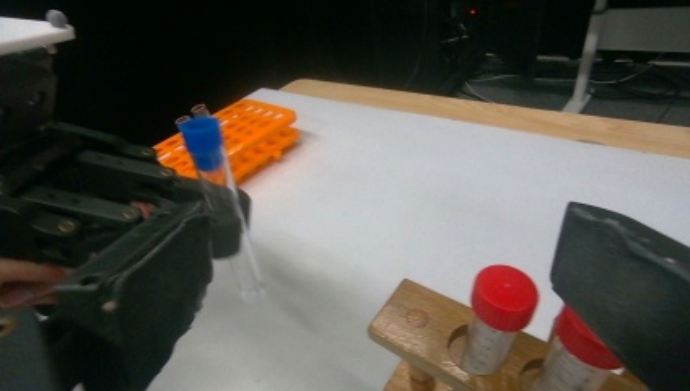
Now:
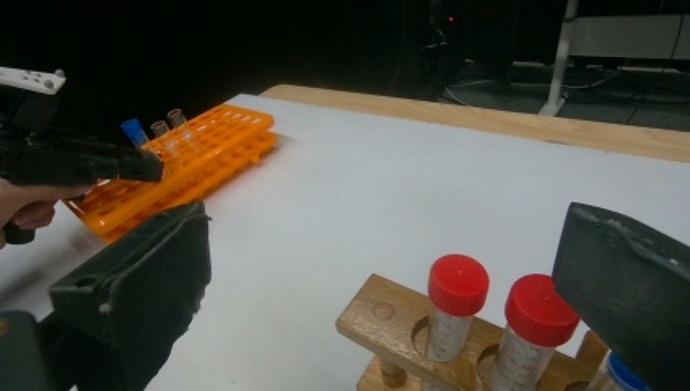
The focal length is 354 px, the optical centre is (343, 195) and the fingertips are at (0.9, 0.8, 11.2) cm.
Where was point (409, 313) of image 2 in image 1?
[444, 321]
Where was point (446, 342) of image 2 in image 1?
[487, 356]
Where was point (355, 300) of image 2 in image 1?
[387, 306]
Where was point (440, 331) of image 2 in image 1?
[481, 344]
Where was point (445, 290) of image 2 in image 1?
[491, 304]
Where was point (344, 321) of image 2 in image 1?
[376, 328]
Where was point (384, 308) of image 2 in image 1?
[418, 315]
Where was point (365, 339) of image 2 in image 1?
[398, 347]
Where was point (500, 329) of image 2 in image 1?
[544, 344]
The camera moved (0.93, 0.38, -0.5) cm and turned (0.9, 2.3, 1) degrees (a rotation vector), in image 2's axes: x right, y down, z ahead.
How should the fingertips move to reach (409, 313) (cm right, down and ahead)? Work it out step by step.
Match in image 1: (444, 321)
Lens distortion: small
With the camera's turn undone = (444, 321) rotated by (-0.9, -2.3, -1) degrees = (432, 324)
Disparity in x = 432 - 409 = 23 px
Pixels from centre = 432 - 343 = 89 px
Depth = (focal length * move right - pixels from centre * move ahead) / disparity = (354 * 0.93 - 89 * (-0.5)) / 23 = (329.22 - (-44.5)) / 23 = 373.72 / 23 = 16.2 cm
Right of the camera = (x - centre x) * depth / focal length = (409 - 343) * 16.2 / 354 = 3.0 cm
Down from the camera = (y - centre y) * depth / focal length = (313 - 195) * 16.2 / 354 = 5.4 cm
Offset = (right, down, depth) - fingertips = (3.0, 5.4, 16.2) - (0.9, 0.8, 11.2) = (2.1, 4.6, 5.0) cm
If I closed now, would that point be between the fingertips? no
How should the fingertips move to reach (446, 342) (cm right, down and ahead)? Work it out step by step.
Match in image 1: (487, 356)
Lens distortion: small
With the camera's turn undone = (487, 356) rotated by (-0.9, -2.3, -1) degrees = (474, 358)
Disparity in x = 474 - 446 = 28 px
Pixels from centre = 474 - 343 = 131 px
Depth = (focal length * move right - pixels from centre * move ahead) / disparity = (354 * 0.93 - 131 * (-0.5)) / 28 = (329.22 - (-65.5)) / 28 = 394.72 / 28 = 14.1 cm
Right of the camera = (x - centre x) * depth / focal length = (446 - 343) * 14.1 / 354 = 4.1 cm
Down from the camera = (y - centre y) * depth / focal length = (342 - 195) * 14.1 / 354 = 5.9 cm
Offset = (right, down, depth) - fingertips = (4.1, 5.9, 14.1) - (0.9, 0.8, 11.2) = (3.2, 5.1, 2.9) cm
If I closed now, would that point be between the fingertips? no
